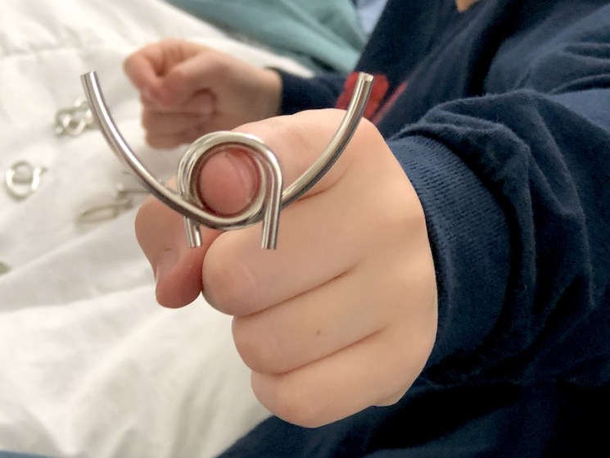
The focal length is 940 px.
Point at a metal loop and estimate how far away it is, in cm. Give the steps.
Pixel: (216, 144)
Opposite edges: (118, 156), (327, 170)
Span in pixels = sqrt((327 - 118)**2 + (170 - 156)**2) = 209 px
Actual span ~ 4.3 cm
Distance = focal length * actual span / span in pixels = 940 * 4.3 / 209 = 19.3 cm
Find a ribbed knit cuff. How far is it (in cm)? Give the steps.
Pixel: (458, 253)
Opposite edges: (441, 144), (475, 371)
Span in pixels = sqrt((475 - 441)**2 + (371 - 144)**2) = 230 px
Actual span ~ 6.3 cm
Distance = focal length * actual span / span in pixels = 940 * 6.3 / 230 = 25.7 cm
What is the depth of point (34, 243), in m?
0.467
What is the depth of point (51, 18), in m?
0.570
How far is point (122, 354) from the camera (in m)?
0.400
